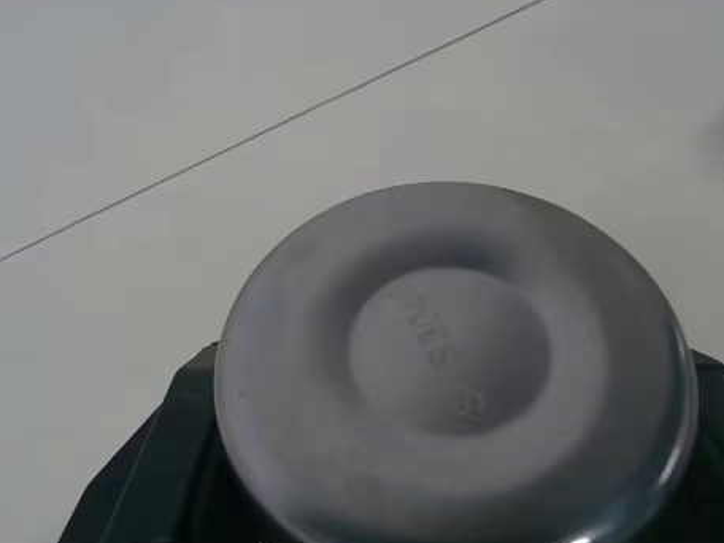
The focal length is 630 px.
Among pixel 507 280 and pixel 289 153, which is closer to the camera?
pixel 507 280

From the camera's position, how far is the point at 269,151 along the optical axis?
0.680ft

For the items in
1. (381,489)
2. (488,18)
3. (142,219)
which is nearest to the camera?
(381,489)

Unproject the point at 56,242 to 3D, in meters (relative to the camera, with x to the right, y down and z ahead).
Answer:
(-0.091, -0.009, 0.188)

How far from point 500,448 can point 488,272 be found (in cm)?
1.9

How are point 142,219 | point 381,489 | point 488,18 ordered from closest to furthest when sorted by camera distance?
point 381,489 → point 142,219 → point 488,18

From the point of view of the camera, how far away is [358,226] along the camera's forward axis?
71mm

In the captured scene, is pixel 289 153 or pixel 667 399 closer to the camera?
pixel 667 399

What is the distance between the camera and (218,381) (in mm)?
64

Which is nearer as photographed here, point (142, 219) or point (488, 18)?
point (142, 219)

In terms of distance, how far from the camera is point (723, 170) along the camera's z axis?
0.636 feet

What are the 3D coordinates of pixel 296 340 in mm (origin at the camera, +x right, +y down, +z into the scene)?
(-7, 7, 64)

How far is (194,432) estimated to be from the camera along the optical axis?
6.6 centimetres

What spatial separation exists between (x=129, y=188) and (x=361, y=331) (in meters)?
0.158

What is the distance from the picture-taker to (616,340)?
0.062 metres

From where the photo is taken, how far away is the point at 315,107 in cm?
22.2

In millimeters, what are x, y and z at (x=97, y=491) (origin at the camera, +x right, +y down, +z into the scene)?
(-26, 22, 62)

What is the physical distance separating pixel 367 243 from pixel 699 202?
157mm

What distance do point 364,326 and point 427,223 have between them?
0.014m

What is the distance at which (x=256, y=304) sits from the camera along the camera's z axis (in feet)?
0.223

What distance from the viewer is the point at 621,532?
2.17 inches

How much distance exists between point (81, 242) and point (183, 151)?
0.045 metres

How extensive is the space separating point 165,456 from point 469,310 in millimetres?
34
